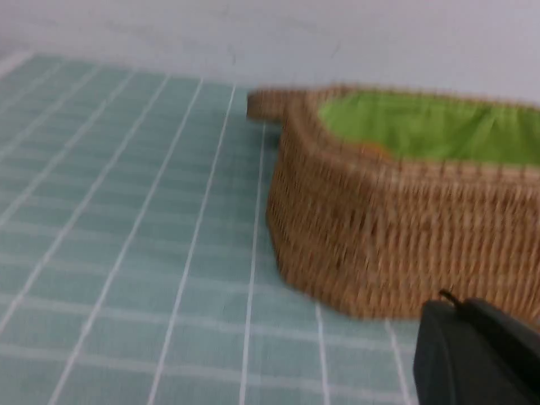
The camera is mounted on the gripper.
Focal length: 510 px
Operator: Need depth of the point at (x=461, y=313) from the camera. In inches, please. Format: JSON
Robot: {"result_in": 4.2}
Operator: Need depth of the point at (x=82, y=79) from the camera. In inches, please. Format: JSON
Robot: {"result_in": 23.4}
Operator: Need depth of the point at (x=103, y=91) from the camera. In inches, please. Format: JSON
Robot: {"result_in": 22.7}
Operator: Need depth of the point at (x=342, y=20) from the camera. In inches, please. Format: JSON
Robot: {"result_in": 27.7}
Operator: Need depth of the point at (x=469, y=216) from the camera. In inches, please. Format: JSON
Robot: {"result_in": 12.2}
